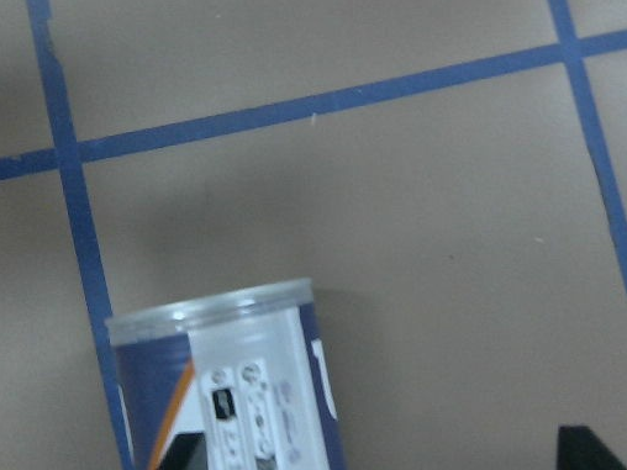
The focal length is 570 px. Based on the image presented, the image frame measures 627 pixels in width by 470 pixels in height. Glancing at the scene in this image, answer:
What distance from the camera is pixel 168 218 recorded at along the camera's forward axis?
263 millimetres

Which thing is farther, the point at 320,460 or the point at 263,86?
the point at 263,86

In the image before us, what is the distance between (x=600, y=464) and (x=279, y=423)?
0.098 m

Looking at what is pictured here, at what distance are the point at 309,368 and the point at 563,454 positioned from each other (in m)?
0.085

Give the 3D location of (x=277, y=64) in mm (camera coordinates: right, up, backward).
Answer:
(-17, 81, -272)

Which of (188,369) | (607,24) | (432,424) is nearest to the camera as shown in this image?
(188,369)

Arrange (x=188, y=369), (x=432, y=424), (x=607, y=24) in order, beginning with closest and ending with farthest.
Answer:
(x=188, y=369), (x=432, y=424), (x=607, y=24)

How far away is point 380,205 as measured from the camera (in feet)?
0.879

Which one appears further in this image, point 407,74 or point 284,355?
point 407,74

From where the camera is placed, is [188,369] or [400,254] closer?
[188,369]

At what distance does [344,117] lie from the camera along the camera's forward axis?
27.1cm

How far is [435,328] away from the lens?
0.263 m

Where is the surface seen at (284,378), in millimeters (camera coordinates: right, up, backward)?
(-9, -47, -188)

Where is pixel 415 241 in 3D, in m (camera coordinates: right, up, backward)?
(0.048, -0.003, -0.267)

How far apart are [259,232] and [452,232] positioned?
0.090 metres

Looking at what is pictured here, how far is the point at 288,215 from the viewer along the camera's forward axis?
26.5 cm

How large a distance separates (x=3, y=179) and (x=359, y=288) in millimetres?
167

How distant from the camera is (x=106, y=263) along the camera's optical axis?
0.851 ft

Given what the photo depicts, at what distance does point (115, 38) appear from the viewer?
27.0 cm

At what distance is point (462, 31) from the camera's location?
278 mm

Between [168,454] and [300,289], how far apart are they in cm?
8.9

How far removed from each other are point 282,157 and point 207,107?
4.1cm

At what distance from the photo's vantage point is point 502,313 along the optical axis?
266 mm
